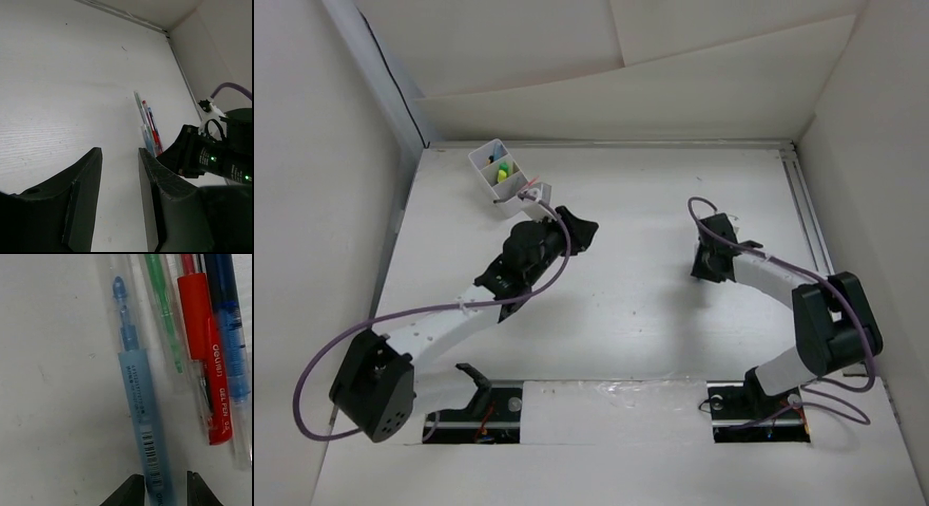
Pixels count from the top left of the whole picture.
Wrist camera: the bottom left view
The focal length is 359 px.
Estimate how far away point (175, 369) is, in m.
0.138
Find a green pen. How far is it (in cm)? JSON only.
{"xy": [163, 315], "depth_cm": 13.0}
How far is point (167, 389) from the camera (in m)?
0.145
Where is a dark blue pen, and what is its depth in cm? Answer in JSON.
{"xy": [229, 324], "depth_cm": 12.7}
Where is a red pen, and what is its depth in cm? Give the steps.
Pixel: (203, 342)
Edge pixels: (186, 331), (217, 326)
Span in pixels = √((217 − 186)² + (331 − 326)²) = 31 px
True span ≈ 1.1 cm
Depth = focal length × true span ÷ span in pixels = 359 × 1.1 ÷ 31 = 12.7 cm
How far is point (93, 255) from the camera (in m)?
0.130
